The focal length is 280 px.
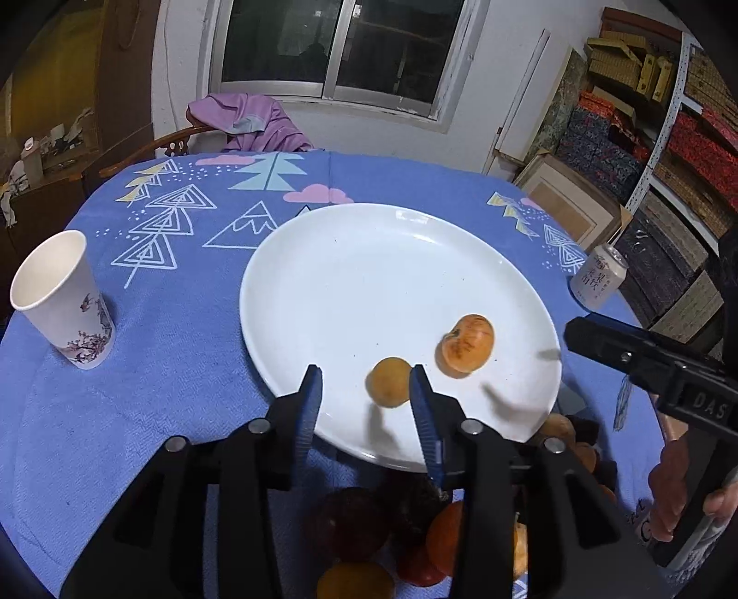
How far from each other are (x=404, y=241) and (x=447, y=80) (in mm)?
1325

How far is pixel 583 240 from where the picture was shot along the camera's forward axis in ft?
3.10

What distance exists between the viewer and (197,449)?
0.07m

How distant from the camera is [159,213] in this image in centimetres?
26.3

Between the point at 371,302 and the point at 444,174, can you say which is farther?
the point at 444,174

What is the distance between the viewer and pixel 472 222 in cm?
38.7

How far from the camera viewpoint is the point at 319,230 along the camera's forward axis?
0.826 feet

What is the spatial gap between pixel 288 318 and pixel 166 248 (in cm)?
16.3

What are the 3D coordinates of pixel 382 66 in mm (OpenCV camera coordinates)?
(82, -1114, 981)

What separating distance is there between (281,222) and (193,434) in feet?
0.75

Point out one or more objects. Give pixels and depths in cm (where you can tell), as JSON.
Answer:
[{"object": "larger orange speckled fruit", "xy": [466, 343], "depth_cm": 18.0}, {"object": "small round brown fruit", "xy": [390, 381], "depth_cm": 15.8}, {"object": "paper cup", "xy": [65, 304]}, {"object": "white plate", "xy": [369, 277], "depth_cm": 25.2}]

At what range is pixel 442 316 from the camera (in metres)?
0.24

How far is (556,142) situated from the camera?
115.2 cm

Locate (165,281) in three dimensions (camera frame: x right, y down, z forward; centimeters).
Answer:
(-17.6, -2.0, 20.6)

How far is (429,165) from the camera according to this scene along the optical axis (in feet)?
1.64

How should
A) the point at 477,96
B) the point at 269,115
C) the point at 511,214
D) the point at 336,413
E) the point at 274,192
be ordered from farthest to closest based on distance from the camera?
1. the point at 477,96
2. the point at 269,115
3. the point at 511,214
4. the point at 274,192
5. the point at 336,413

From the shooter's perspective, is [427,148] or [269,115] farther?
[427,148]

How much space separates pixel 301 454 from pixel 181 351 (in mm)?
146
